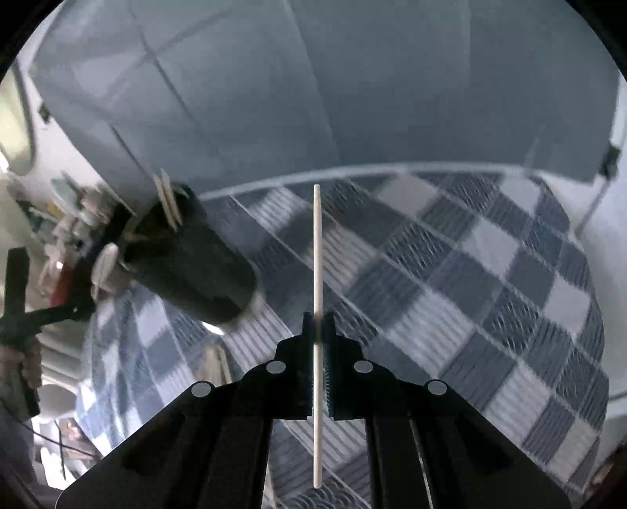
At what distance from the camera does the spot at pixel [325, 434] appear? Report lengths in centimetres. Answer in JSON. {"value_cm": 20.2}
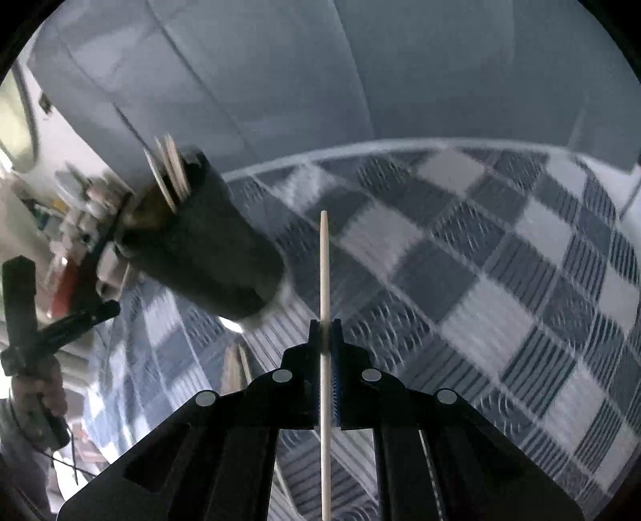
At what distance from the camera does the spot at pixel [315, 408] appear? Report lengths in centimetres. Answer in JSON. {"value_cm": 7.2}
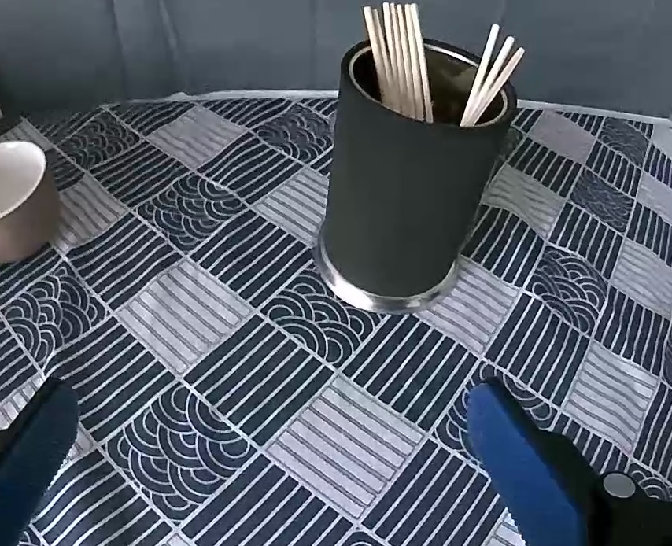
At what distance from the camera does the spot at pixel [648, 267] appear? Report lengths in centimetres. Answer in JSON. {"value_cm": 42.3}
